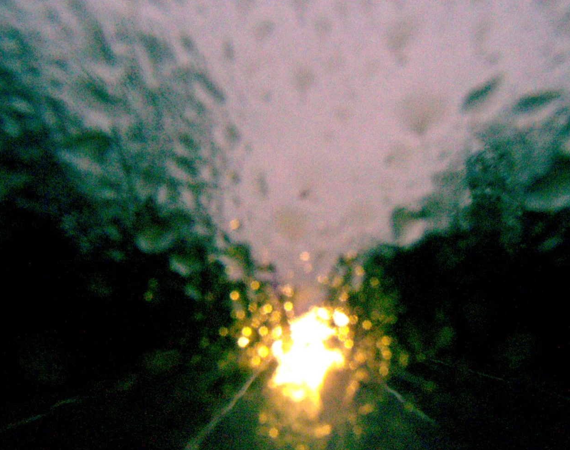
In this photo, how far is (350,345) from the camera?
27055 millimetres

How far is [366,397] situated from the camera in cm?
847

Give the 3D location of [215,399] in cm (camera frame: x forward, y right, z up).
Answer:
(951, -172, -412)

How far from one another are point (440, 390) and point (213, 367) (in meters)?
10.5

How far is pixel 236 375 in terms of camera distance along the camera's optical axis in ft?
45.3

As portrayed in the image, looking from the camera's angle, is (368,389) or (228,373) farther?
(228,373)

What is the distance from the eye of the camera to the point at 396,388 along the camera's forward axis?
9.49 m

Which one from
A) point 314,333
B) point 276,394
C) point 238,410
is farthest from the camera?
point 314,333

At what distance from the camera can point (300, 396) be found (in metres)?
8.85

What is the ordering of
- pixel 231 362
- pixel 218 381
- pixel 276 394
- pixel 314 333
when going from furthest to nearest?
pixel 314 333, pixel 231 362, pixel 218 381, pixel 276 394

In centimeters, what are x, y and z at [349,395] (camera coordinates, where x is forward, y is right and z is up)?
(885, 146, -377)

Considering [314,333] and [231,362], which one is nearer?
[231,362]

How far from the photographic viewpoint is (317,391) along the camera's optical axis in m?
9.09

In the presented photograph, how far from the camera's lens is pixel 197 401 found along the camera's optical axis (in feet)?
30.4

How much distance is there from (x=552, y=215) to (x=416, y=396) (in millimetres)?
26115

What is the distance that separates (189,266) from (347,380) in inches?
824

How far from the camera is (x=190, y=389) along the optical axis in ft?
37.1

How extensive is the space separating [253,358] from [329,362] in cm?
535

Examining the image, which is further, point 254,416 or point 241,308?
point 241,308

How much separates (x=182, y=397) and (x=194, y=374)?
5161mm

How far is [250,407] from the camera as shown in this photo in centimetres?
777

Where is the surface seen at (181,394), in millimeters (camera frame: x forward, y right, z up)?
(10527, -2770, -4405)

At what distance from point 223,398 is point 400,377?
5377 mm
